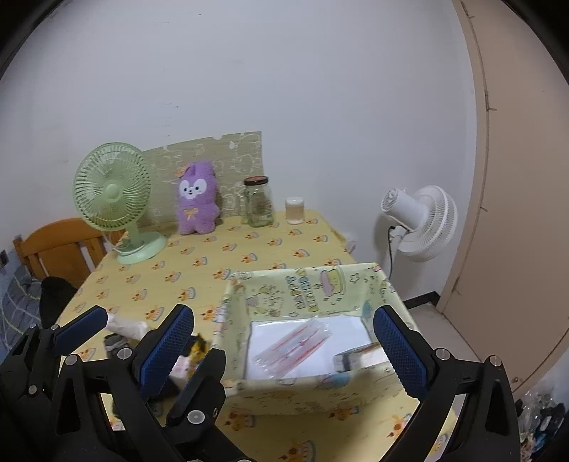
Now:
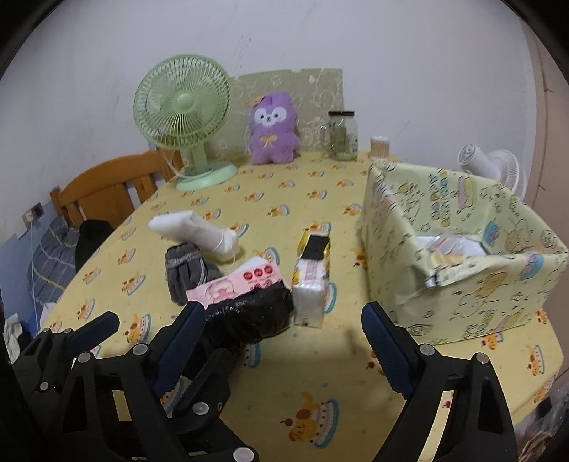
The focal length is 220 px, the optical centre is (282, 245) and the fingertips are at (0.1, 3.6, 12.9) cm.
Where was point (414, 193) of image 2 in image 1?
[274, 292]
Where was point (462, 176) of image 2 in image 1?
[325, 270]
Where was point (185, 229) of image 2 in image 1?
[111, 327]
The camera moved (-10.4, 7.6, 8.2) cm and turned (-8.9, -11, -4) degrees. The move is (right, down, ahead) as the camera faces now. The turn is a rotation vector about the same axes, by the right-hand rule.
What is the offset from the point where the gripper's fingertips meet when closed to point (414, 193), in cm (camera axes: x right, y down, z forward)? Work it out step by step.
In image 1: (274, 292)
Lens distortion: too large to triangulate
Depth by eye ≈ 20.8 cm
Right of the camera ≈ 14.7 cm
Down from the camera ≈ -5.8 cm
Offset = (right, down, depth) - fingertips = (14.7, -5.8, 20.8) - (0.1, 3.6, 12.9) = (14.6, -9.4, 7.9) cm
Between the fingers? no
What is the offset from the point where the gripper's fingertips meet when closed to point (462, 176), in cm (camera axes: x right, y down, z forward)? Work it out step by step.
In image 1: (325, 270)
Lens distortion: too large to triangulate
Depth by eye ≈ 18.3 cm
Right of the camera ≈ 21.0 cm
Down from the camera ≈ -8.0 cm
Offset = (right, down, depth) - fingertips = (21.0, -8.0, 18.3) - (0.1, 3.6, 12.9) = (20.9, -11.6, 5.4) cm
Between the fingers? no
